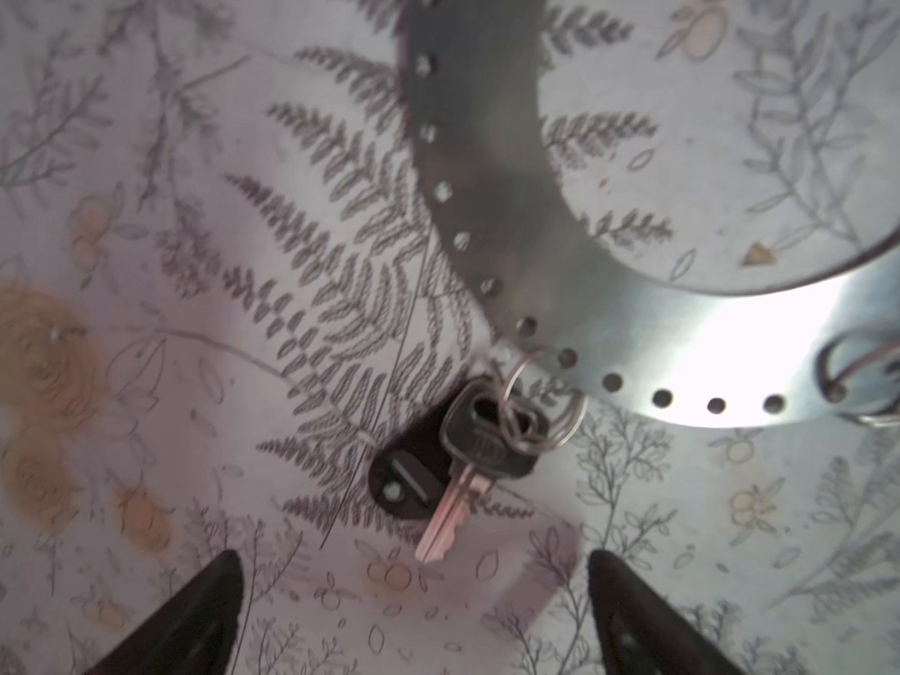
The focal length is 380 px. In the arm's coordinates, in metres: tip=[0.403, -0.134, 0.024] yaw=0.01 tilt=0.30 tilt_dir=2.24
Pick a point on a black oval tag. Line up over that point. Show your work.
Black oval tag: pixel (405, 473)
Spot straight below the gripper: (424, 534)
Error right in the image ≈ -0.006 m
Error up in the image ≈ 0.018 m
Image right, in the arm's axes = (cos(yaw), sin(yaw)) = (cos(0.01), sin(0.01)) = (1.000, 0.010)
Image up, in the arm's axes = (-sin(yaw), cos(yaw)) = (-0.010, 1.000)
Move = error right × image right + error up × image up = -0.006 × (1.000, 0.010) + 0.018 × (-0.010, 1.000) = (-0.006, 0.018) m
Goal = tip + move = (0.403, -0.134) + (-0.006, 0.018) = (0.397, -0.116) m
Distance to move = √((-0.006)² + 0.018²) = 0.019 m
Lined up before moving (within 0.02 m)? 0.019 < 0.02, so yes
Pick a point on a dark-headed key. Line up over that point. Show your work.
Dark-headed key: pixel (484, 450)
Spot straight below the gripper: (424, 534)
Error right in the image ≈ 0.015 m
Error up in the image ≈ 0.028 m
Image right, in the arm's axes = (cos(yaw), sin(yaw)) = (cos(0.01), sin(0.01)) = (1.000, 0.010)
Image up, in the arm's axes = (-sin(yaw), cos(yaw)) = (-0.010, 1.000)
Move = error right × image right + error up × image up = 0.015 × (1.000, 0.010) + 0.028 × (-0.010, 1.000) = (0.015, 0.028) m
Goal = tip + move = (0.403, -0.134) + (0.015, 0.028) = (0.418, -0.106) m
Distance to move = √(0.015² + 0.028²) = 0.032 m
Lined up before moving (within 0.02 m)? 0.032 ≥ 0.02, so no
